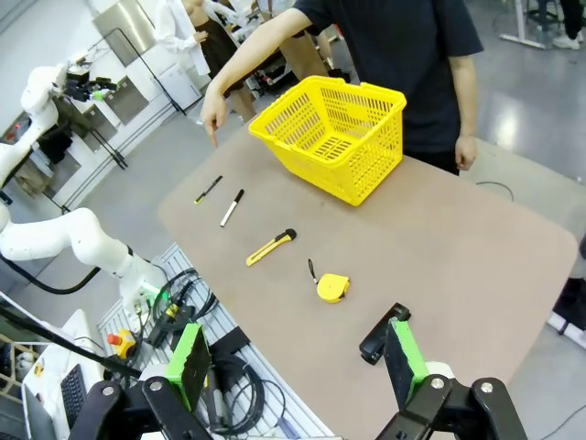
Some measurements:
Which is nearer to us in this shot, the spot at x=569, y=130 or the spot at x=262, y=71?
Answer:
spot at x=569, y=130
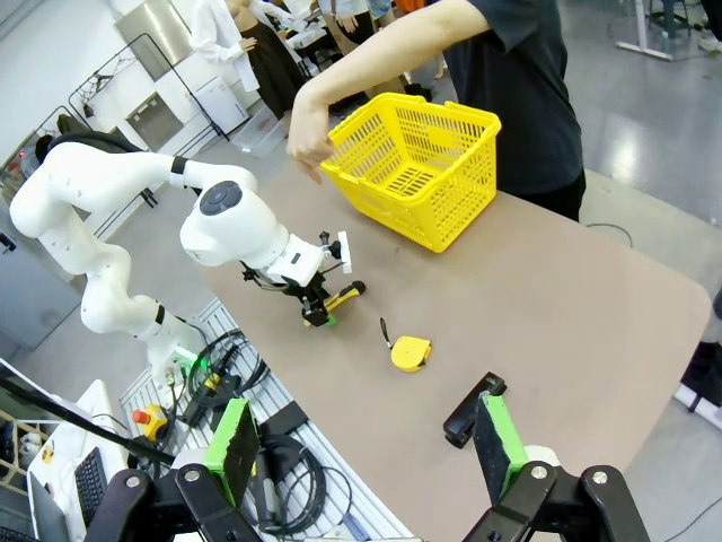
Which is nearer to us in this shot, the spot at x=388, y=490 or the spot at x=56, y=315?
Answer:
spot at x=388, y=490
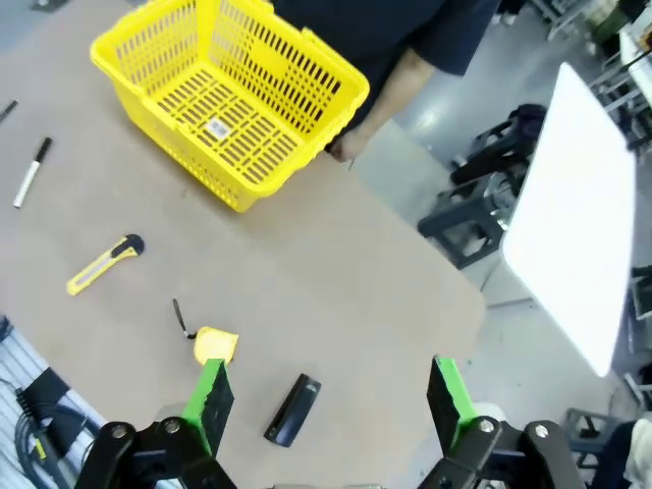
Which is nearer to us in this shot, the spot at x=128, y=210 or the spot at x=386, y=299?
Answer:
spot at x=128, y=210
